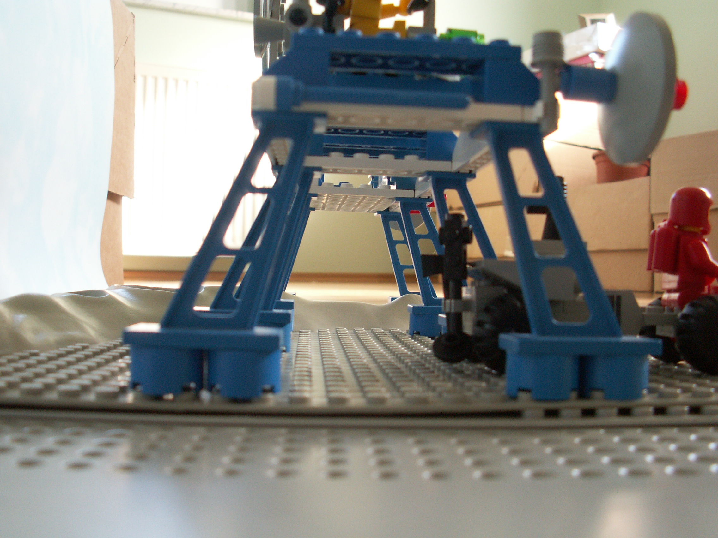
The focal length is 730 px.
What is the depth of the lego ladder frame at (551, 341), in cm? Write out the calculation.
Edges: (537, 124), (563, 399)
Real size ≈ 6.2 cm
Apparent size = √((563 - 537)² + (399 - 124)²) = 276 px
Depth = focal length × real size / apparent size = 730 × 6.2 / 276 = 16.4 cm
